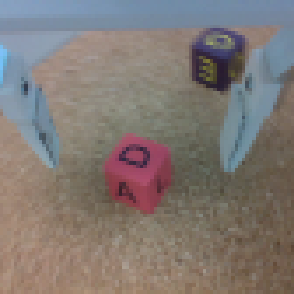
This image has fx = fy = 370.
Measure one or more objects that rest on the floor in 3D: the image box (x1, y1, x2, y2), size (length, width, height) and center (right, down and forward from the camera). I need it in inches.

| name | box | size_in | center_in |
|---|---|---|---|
| red letter cube | [105, 133, 172, 214] | [1.4, 1.4, 1.3] | [-0.2, 0.7, 9.9] |

